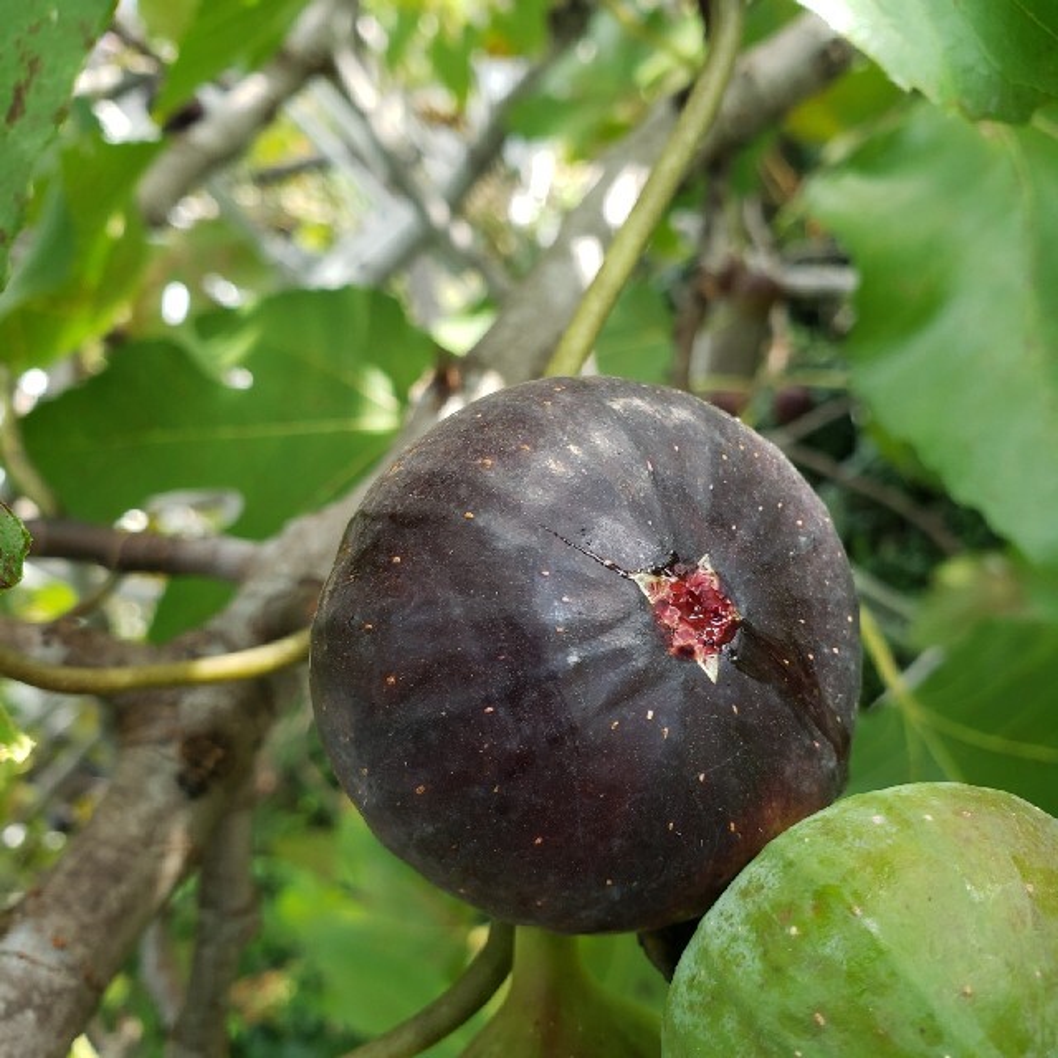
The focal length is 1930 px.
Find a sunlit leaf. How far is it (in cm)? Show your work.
Pixel: (237, 412)
Endpoints: (38, 465), (428, 356)
Size in the image = √((428 - 38)² + (465 - 356)²) = 405 px
Real size ≈ 6.9 cm
Depth = focal length · real size / size in the image = 1930 · 6.9 / 405 = 32.9 cm
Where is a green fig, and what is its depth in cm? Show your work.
Pixel: (885, 936)
Endpoints: (670, 996), (1057, 886)
Size in the image = √((1057 - 670)² + (996 - 886)²) = 402 px
Real size ≈ 3.6 cm
Depth = focal length · real size / size in the image = 1930 · 3.6 / 402 = 17.3 cm
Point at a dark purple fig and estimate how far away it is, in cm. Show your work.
Pixel: (586, 652)
Endpoints: (452, 890), (729, 419)
Size in the image = √((729 - 452)² + (890 - 419)²) = 546 px
Real size ≈ 5.3 cm
Depth = focal length · real size / size in the image = 1930 · 5.3 / 546 = 18.7 cm
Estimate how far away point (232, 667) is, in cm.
21.6
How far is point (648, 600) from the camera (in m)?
0.190
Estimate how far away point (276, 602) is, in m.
0.242
